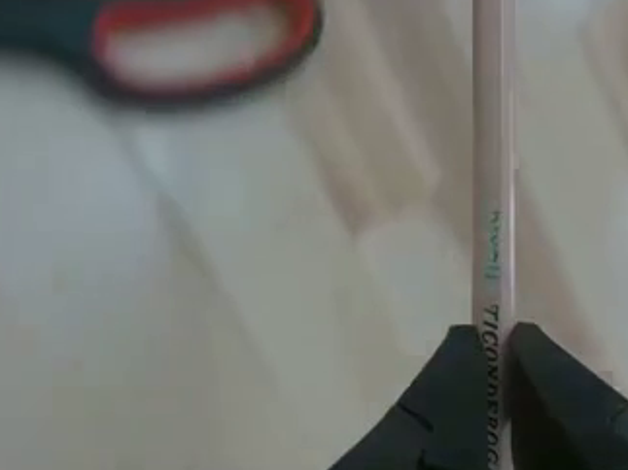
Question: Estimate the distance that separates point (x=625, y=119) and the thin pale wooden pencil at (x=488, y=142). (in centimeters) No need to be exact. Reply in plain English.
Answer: In the real scene, point (x=625, y=119) and the thin pale wooden pencil at (x=488, y=142) are separated by 23 cm, point to point.

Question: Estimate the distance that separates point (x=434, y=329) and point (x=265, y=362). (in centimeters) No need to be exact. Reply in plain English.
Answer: In the real scene, point (x=434, y=329) and point (x=265, y=362) are separated by 6 cm, point to point.

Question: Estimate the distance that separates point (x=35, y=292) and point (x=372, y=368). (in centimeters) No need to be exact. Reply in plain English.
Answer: In the real scene, point (x=35, y=292) and point (x=372, y=368) are separated by 9 cm, point to point.

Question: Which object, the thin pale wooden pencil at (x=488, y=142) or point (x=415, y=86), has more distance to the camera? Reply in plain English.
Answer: Of the thin pale wooden pencil at (x=488, y=142) and point (x=415, y=86), the camera is farther from point (x=415, y=86).

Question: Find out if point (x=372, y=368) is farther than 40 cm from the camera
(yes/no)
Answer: no

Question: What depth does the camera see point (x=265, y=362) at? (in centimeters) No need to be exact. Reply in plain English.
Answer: In this image, the depth of point (x=265, y=362) is roughly 18 cm.

